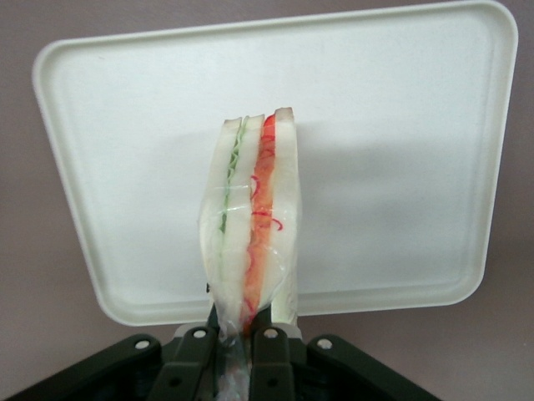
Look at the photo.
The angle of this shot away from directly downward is 18 degrees.
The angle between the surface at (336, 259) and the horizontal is 0 degrees.
